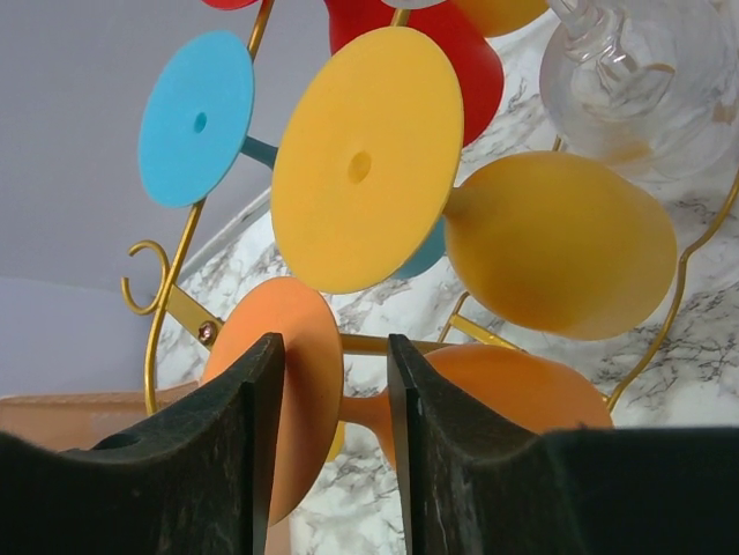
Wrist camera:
In this image, which is closer: pixel 394,343 or pixel 670,350?
Pixel 394,343

In this image, which is closer: pixel 323,254 or pixel 103,404?
Pixel 323,254

In this image, which is closer: pixel 522,212 or pixel 181,333?
Pixel 522,212

